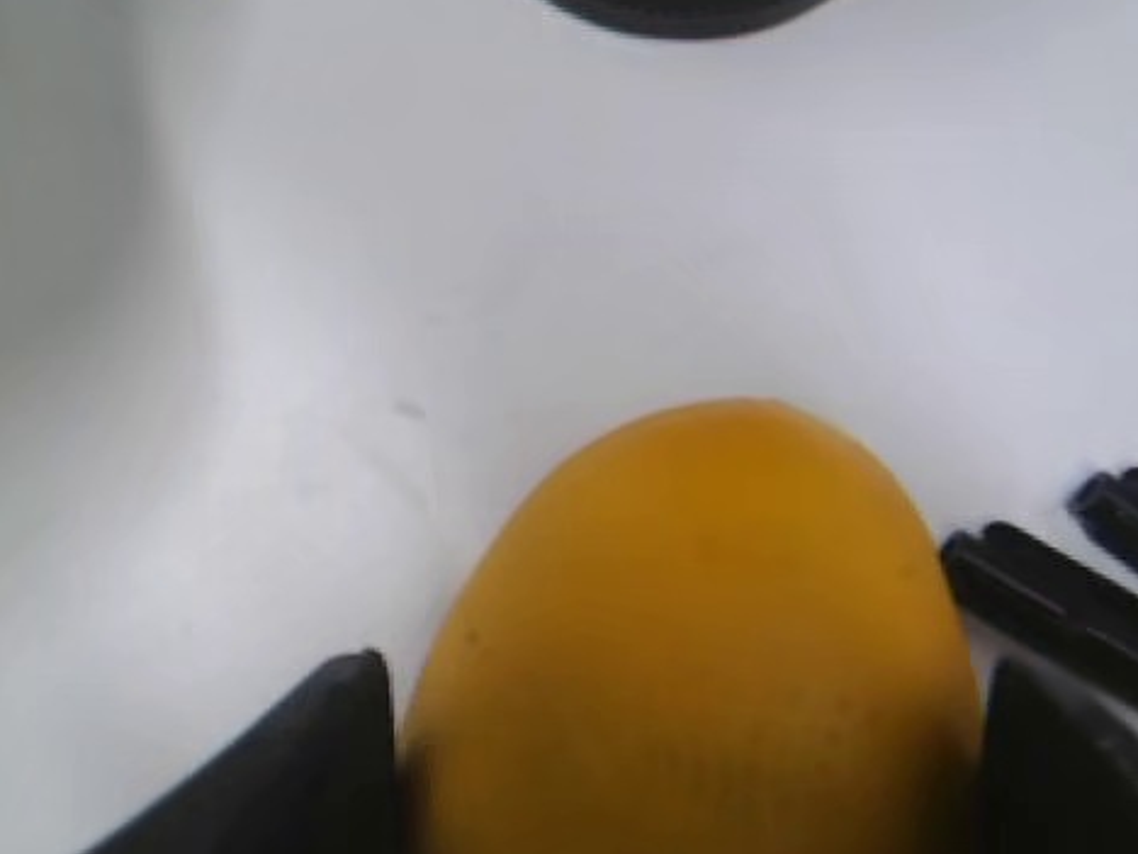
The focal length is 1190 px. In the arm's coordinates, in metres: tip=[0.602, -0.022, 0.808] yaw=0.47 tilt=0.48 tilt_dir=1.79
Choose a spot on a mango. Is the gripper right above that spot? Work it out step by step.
Mango: at (696, 740)
Where the gripper would land: (686, 780)
Error right in the picture ≈ -0.001 m
Error up in the picture ≈ 0.006 m
Picture right, in the arm's axes = (cos(yaw), sin(yaw)) = (cos(0.47), sin(0.47)) = (0.892, 0.453)
Picture up, in the arm's axes = (-sin(yaw), cos(yaw)) = (-0.453, 0.892)
Move = error right * picture right + error up * picture up = -0.001 * (0.892, 0.453) + 0.006 * (-0.453, 0.892) = (-0.004, 0.005) m
Goal = tip + move = (0.602, -0.022) + (-0.004, 0.005) = (0.598, -0.017) m
Distance to move = sqrt((-0.004)^2 + 0.005^2) = 0.006 m
Lined up (within 0.02 m)? 0.006 < 0.02, so yes
